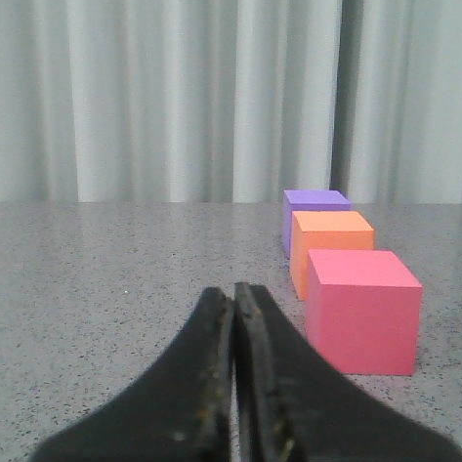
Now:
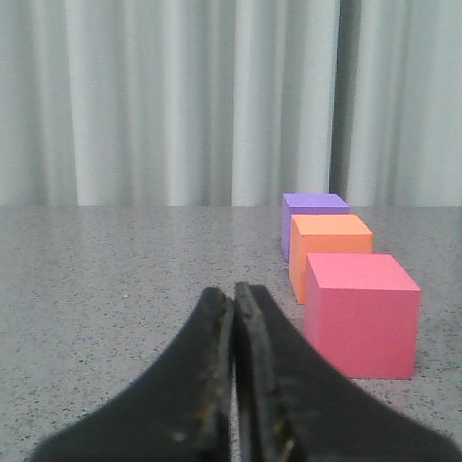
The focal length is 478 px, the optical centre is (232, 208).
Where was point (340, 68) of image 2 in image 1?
[342, 65]
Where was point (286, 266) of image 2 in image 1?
[287, 262]
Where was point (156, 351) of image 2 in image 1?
[157, 346]
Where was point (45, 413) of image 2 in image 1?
[46, 408]
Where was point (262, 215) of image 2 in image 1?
[263, 211]
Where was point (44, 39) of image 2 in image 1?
[45, 35]
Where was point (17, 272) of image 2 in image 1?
[17, 267]
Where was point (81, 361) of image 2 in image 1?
[82, 357]
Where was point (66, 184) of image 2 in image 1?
[67, 180]
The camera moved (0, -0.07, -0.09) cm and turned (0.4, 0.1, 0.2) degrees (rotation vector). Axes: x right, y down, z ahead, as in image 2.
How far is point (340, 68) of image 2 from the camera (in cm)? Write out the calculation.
Same point in image 1: (342, 65)
Lens distortion: small
Without the rotation = (342, 65) rotated by (-0.4, -0.1, -0.2) degrees = (340, 68)
Disparity in x = 340 - 340 = 0 px, too small to triangulate
Depth by eye ≈ 70.4 cm
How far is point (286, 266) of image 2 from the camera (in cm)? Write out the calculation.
Same point in image 1: (287, 262)
Lens distortion: small
Without the rotation = (287, 262) rotated by (-0.4, -0.1, -0.2) degrees = (286, 265)
Disparity in y = 265 - 266 = -1 px, too small to triangulate
Depth by eye ≈ 48.6 cm
